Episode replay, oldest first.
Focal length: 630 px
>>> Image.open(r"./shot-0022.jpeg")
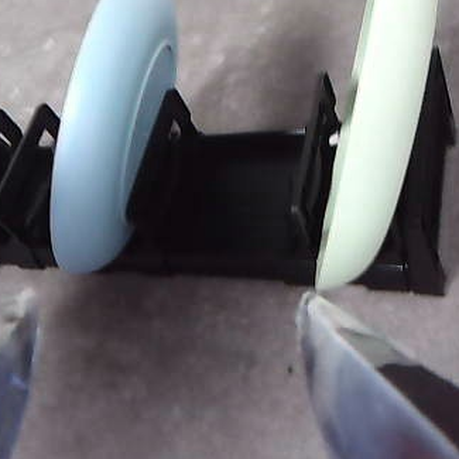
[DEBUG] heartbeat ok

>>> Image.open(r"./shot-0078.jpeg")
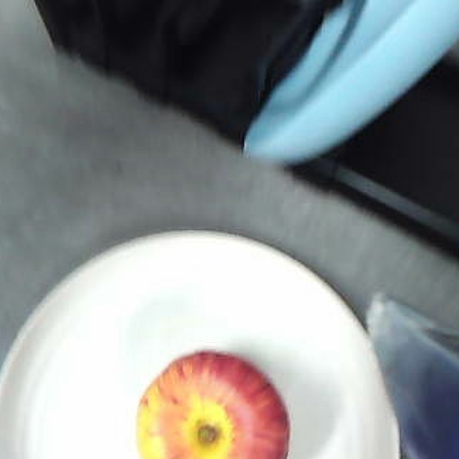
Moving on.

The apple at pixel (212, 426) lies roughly 0.159 m from the fingertips.
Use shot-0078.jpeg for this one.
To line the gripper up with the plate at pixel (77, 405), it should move 0.049 m to the left and 0.157 m down.
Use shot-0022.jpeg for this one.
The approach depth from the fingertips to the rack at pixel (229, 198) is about 0.313 m.
